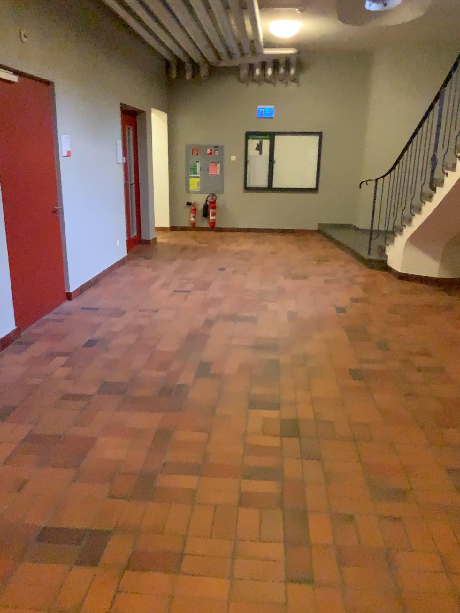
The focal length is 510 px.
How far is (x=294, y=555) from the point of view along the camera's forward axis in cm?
200

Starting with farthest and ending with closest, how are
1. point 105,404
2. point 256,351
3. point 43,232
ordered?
point 43,232 > point 256,351 > point 105,404

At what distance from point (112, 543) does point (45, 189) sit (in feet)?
11.9

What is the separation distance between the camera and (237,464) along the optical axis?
8.50ft

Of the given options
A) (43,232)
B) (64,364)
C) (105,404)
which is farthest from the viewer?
(43,232)

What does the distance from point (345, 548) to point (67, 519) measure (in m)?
1.16

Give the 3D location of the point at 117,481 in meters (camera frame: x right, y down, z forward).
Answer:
(-0.53, 0.87, 2.43)

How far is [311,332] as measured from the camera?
14.8 ft

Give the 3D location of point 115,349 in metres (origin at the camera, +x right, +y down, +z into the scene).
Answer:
(-0.91, 0.40, 4.08)

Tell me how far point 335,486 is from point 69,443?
1.41 m

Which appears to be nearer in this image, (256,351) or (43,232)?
(256,351)

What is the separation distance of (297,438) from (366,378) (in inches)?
38.9

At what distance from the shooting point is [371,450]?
8.91 feet

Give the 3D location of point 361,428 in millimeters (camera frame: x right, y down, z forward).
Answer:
(765, 743, 2930)

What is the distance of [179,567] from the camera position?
76.1 inches

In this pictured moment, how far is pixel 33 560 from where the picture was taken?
76.7 inches

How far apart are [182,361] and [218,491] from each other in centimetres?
158

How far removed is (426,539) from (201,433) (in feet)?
4.16

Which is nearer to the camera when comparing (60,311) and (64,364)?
(64,364)

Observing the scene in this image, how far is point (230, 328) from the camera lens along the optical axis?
182 inches

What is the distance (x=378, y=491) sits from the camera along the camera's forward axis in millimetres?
2383

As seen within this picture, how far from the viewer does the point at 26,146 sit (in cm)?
438

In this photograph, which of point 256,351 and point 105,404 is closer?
point 105,404
